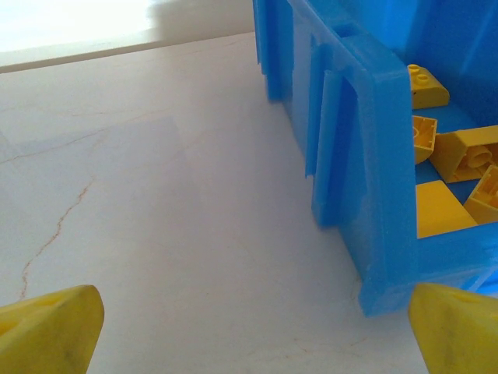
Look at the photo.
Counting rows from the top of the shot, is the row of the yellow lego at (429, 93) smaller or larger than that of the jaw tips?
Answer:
smaller
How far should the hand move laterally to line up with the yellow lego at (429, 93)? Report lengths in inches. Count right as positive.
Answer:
+5.3
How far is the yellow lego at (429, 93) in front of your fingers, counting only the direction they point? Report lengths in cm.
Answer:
17.1
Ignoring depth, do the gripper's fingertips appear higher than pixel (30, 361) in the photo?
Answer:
yes
